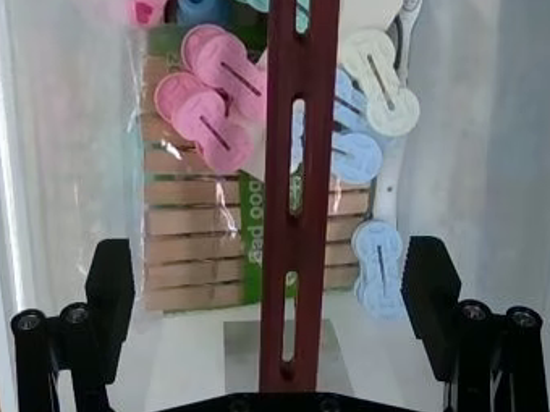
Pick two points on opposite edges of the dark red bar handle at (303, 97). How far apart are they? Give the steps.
Real size ≈ 1.8 cm
Opposite edges: (268, 95), (333, 99)
Size in pixels = sqrt((333 - 268)^2 + (99 - 95)^2) = 65 px
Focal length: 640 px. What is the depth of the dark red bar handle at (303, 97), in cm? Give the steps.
Distance = focal length * real size / size in pixels = 640 * 1.8 / 65 = 17.7 cm
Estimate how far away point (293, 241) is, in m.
0.192
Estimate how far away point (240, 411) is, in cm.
12.1
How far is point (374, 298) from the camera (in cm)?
35.7
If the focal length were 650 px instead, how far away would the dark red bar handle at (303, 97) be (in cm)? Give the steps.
Distance = focal length * real size / size in pixels = 650 * 1.8 / 65 = 18.0 cm
